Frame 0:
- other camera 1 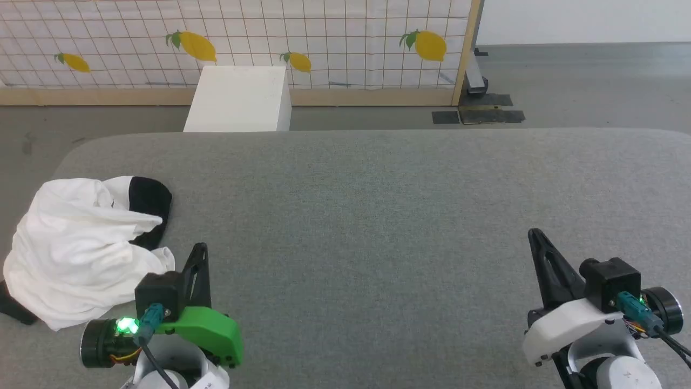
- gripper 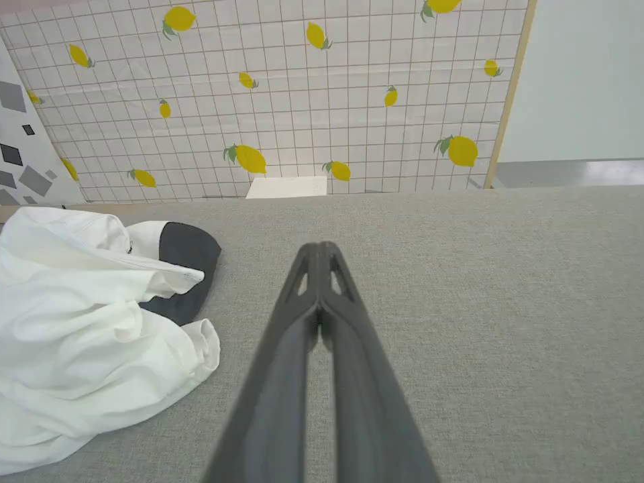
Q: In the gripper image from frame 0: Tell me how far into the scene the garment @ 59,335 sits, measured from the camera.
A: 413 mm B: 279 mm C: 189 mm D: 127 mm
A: C
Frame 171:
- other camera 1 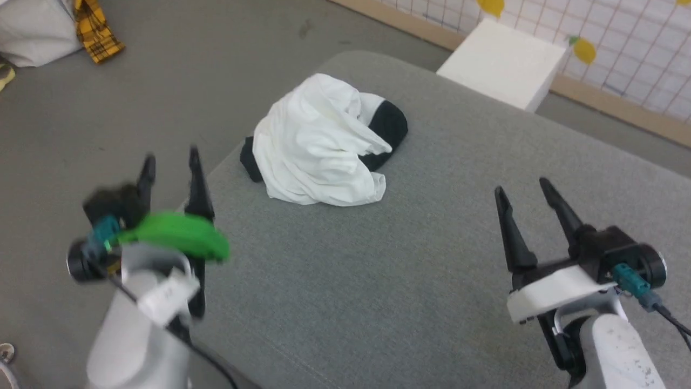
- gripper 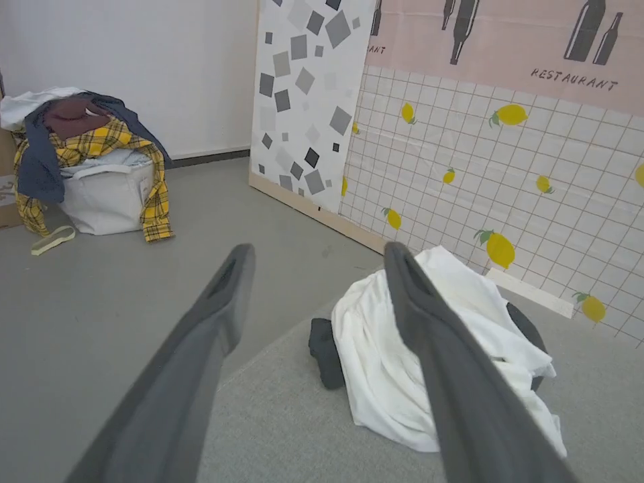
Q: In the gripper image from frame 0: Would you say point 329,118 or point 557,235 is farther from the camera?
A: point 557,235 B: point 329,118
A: B
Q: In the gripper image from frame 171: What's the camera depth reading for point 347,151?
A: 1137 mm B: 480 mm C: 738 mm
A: A
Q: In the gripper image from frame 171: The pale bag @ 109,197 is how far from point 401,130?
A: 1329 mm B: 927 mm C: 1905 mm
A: B
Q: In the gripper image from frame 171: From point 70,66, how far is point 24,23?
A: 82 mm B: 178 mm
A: B
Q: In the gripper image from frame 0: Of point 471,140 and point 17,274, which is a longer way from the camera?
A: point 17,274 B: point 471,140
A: B
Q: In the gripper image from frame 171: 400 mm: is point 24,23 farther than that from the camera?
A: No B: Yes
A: B
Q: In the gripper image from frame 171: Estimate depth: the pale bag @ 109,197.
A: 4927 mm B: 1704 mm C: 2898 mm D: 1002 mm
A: D
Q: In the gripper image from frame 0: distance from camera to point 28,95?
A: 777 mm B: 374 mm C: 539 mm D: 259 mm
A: A
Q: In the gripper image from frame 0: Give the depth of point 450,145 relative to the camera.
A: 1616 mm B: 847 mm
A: B
